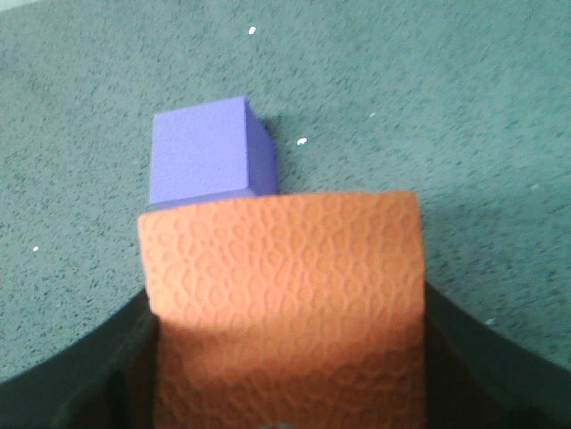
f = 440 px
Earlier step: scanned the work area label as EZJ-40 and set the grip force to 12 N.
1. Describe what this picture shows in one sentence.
An orange block sits between dark gripper jaws in the foreground, with a purple block behind it on a speckled dark green surface.
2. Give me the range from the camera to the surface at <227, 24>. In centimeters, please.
36.4 centimetres
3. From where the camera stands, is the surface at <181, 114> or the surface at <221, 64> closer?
the surface at <181, 114>
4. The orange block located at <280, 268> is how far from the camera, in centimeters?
8.9 centimetres
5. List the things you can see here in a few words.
Orange block, purple block, dark gripper jaws, speckled green surface
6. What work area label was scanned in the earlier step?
The work area label scanned was EZJ-40.
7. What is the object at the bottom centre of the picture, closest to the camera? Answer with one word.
Block
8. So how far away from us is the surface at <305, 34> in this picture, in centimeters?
33.8 centimetres
